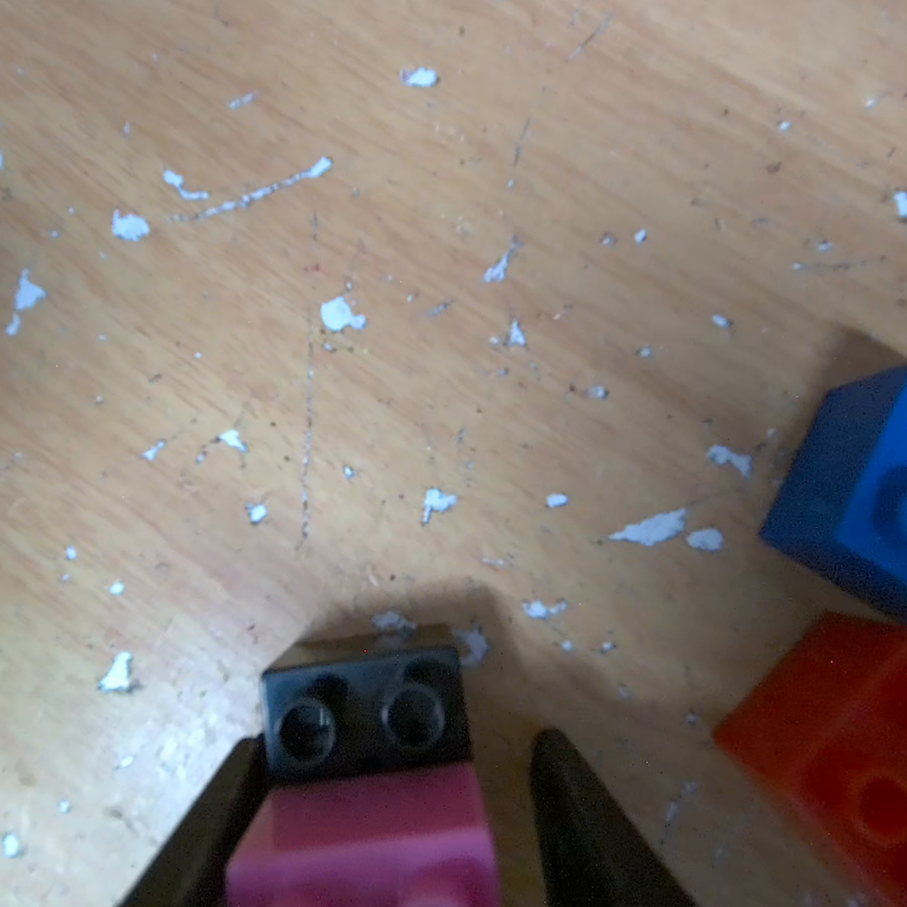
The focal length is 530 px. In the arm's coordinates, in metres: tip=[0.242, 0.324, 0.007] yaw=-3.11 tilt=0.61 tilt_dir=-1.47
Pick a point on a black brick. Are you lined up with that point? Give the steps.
Black brick: pixel (365, 712)
Going straight down, the gripper lands at: (385, 764)
Offset right in the picture ≈ -0.003 m
Offset up in the picture ≈ 0.012 m
Picture right, in the arm's axes = (cos(yaw), sin(yaw)) = (cos(-3.11), sin(-3.11)) = (-1.000, -0.032)
Picture up, in the arm's axes = (-sin(yaw), cos(yaw)) = (0.032, -1.000)
Move = offset right * picture right + offset up * picture up = -0.003 * (-1.000, -0.032) + 0.012 * (0.032, -1.000) = (0.003, -0.012) m
New position = tip + move = (0.242, 0.324) + (0.003, -0.012) = (0.245, 0.312) m
Distance to move = sqrt(0.003^2 + (-0.012)^2) = 0.012 m
Lined up (within 0.02 m)? 0.012 < 0.02, so yes
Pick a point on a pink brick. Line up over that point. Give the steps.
Pink brick: pixel (365, 847)
Going straight down, the gripper lands at: (385, 764)
Offset right in the picture ≈ -0.001 m
Offset up in the picture ≈ 0.003 m
Picture right, in the arm's axes = (cos(yaw), sin(yaw)) = (cos(-3.11), sin(-3.11)) = (-1.000, -0.032)
Picture up, in the arm's axes = (-sin(yaw), cos(yaw)) = (0.032, -1.000)
Move = offset right * picture right + offset up * picture up = -0.001 * (-1.000, -0.032) + 0.003 * (0.032, -1.000) = (0.001, -0.003) m
New position = tip + move = (0.242, 0.324) + (0.001, -0.003) = (0.243, 0.321) m
Distance to move = sqrt(0.001^2 + (-0.003)^2) = 0.003 m
Lined up before the move (within 0.02 m)? 0.003 < 0.02, so yes
